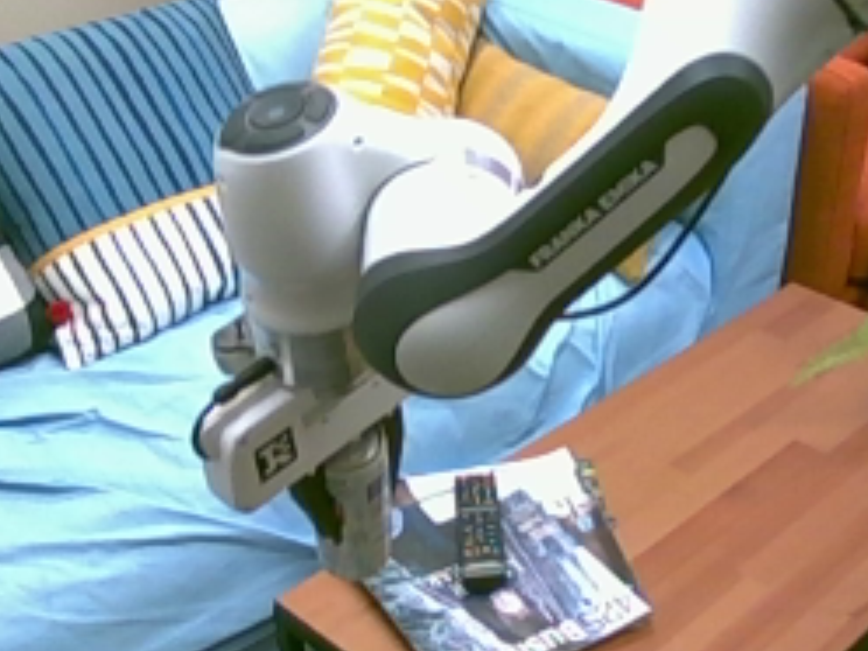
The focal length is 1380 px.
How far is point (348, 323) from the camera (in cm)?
84.1
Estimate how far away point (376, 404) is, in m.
0.948
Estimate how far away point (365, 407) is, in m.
0.940
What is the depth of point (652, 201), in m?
0.708
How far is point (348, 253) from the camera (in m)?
0.807
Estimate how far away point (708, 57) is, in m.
0.678
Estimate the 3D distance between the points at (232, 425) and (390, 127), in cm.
21.0
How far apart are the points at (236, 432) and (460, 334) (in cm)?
19.7
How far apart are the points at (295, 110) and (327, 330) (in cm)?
13.5
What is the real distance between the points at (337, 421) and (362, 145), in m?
0.218
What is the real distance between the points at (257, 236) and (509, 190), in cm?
14.6
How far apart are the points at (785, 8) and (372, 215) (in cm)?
25.8
